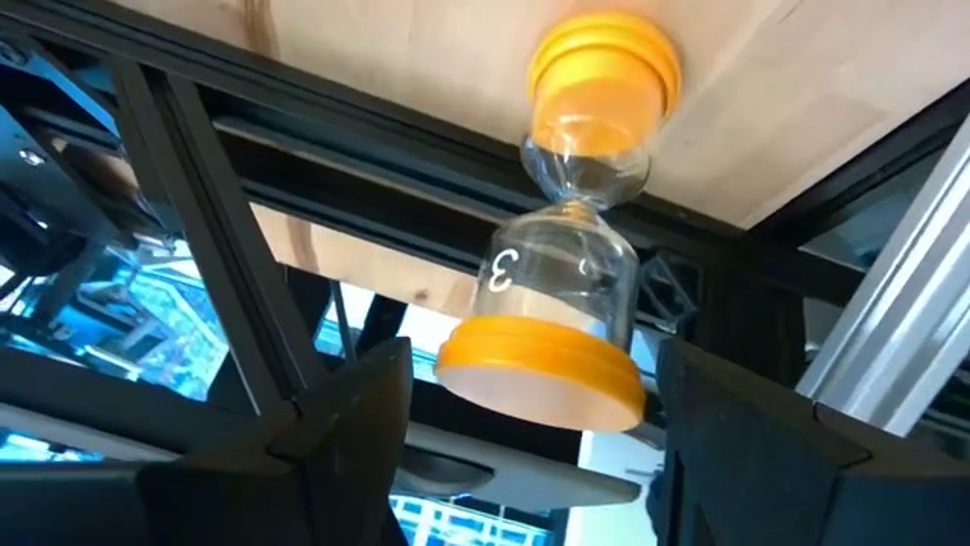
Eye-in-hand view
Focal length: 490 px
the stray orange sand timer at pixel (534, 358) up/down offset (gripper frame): 0.012 meters up
